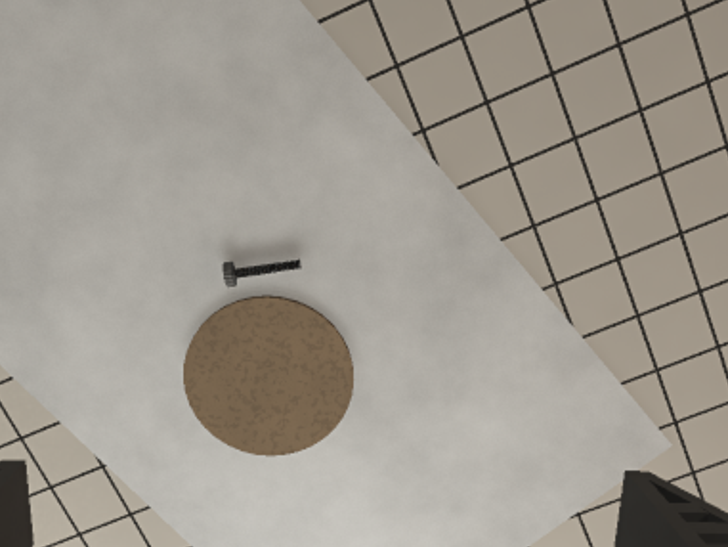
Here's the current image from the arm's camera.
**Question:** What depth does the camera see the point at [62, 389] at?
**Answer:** ~44.7 centimetres

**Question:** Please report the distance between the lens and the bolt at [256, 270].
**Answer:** ~41.9 centimetres

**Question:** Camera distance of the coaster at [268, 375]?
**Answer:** ~44.3 centimetres

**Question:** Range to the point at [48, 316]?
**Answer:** ~43.4 centimetres

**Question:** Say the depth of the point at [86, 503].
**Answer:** ~47.0 centimetres

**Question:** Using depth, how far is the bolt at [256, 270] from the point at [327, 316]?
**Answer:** ~5.0 centimetres

